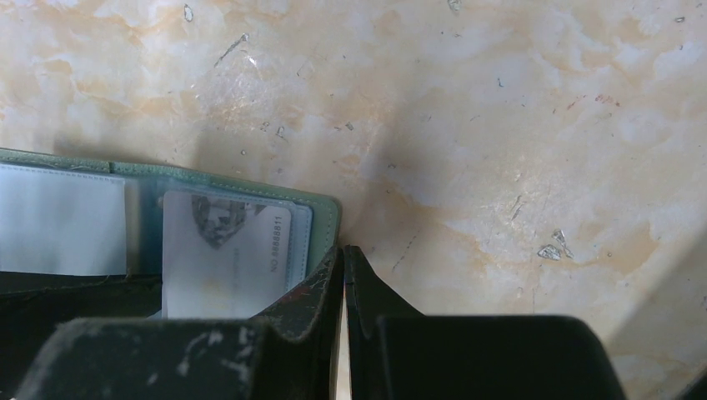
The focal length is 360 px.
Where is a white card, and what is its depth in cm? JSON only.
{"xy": [62, 207], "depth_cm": 16.9}
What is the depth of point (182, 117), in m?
0.152
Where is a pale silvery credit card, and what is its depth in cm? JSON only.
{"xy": [227, 235], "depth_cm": 15.3}
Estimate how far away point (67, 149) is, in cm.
16.8
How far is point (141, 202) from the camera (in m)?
0.162
